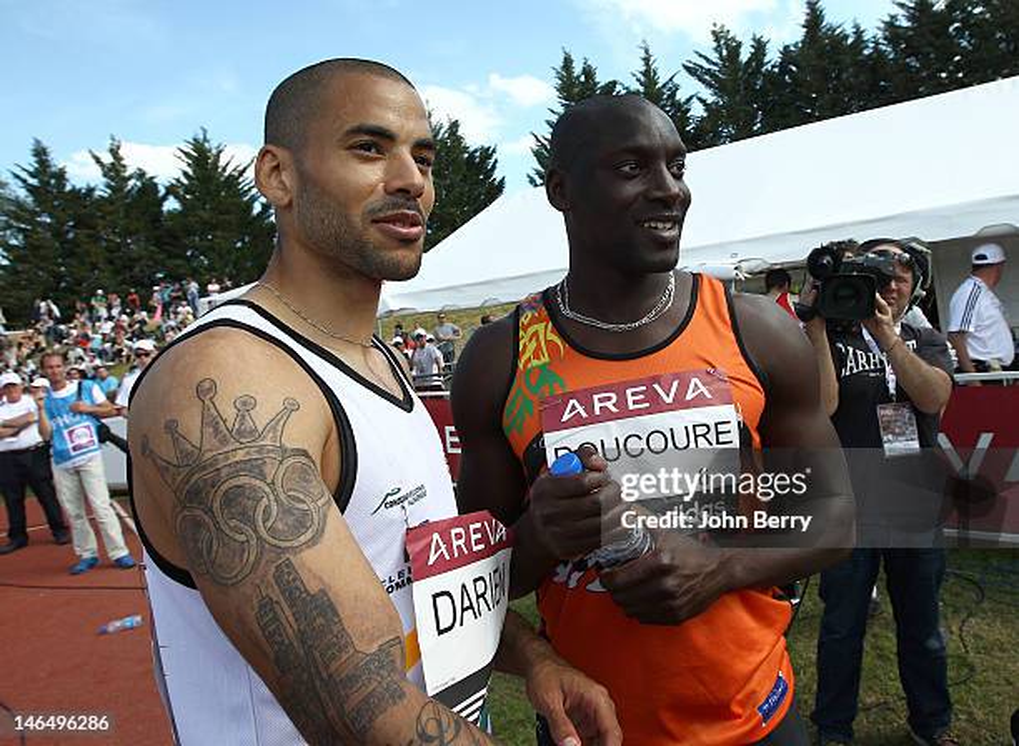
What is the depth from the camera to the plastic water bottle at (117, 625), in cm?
566.2
